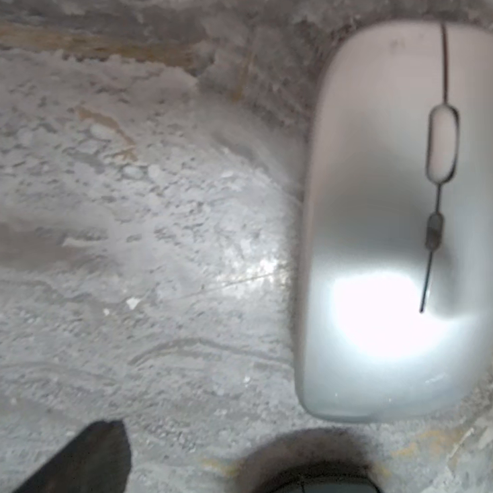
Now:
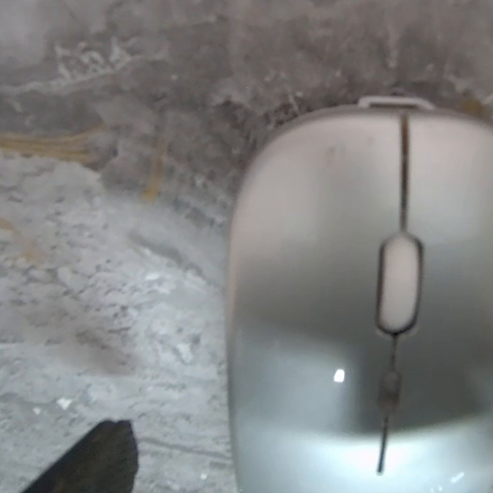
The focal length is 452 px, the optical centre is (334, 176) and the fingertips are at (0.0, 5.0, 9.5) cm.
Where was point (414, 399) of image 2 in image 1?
[451, 241]
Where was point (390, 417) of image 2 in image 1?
[433, 254]
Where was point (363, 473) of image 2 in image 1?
[407, 314]
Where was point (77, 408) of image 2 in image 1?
[144, 307]
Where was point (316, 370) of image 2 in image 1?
[375, 220]
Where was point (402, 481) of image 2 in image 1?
[436, 324]
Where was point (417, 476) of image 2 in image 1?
[448, 317]
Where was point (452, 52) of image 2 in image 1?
out of view
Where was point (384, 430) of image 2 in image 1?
[423, 269]
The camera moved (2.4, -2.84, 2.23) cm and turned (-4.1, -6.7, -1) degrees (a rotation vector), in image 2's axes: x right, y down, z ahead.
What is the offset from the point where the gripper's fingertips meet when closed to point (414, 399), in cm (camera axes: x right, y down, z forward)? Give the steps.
In image 1: (451, 241)
Lens distortion: small
With the camera's turn undone = (451, 241) rotated by (4.1, 6.7, 1) degrees = (507, 213)
Disparity in y = 213 − 399 = -186 px
Pixels from centre = 213 − 176 = 37 px
Depth = (focal length × move down − pixels from centre × move ahead) / disparity = (452 × (-2.84) − 37 × 2.23) / (-186) = (-1283.68 − 82.51) / (-186) = -1366.19 / (-186) = 7.3 cm
Right of the camera ≈ 1.3 cm
Down from the camera ≈ 3.4 cm
From the fingertips = (right, down, depth) − fingertips = (1.3, 3.4, 7.3) − (0.0, 5.0, 9.5) = (1.3, -1.6, -2.2) cm
Is that point where the fingertips would close? no
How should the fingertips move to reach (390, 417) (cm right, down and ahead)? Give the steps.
In image 1: (433, 254)
Lens distortion: small
With the camera's turn undone = (433, 254) rotated by (4.1, 6.7, 1) degrees = (488, 225)
Disparity in y = 225 − 417 = -192 px
Pixels from centre = 225 − 176 = 49 px
Depth = (focal length × move down − pixels from centre × move ahead) / disparity = (452 × (-2.84) − 49 × 2.23) / (-192) = (-1283.68 − 109.27) / (-192) = -1392.95 / (-192) = 7.3 cm
Right of the camera ≈ 0.9 cm
Down from the camera ≈ 3.6 cm
From the fingertips = (right, down, depth) − fingertips = (0.9, 3.6, 7.3) − (0.0, 5.0, 9.5) = (0.9, -1.4, -2.2) cm
Is that point where the fingertips would close? no
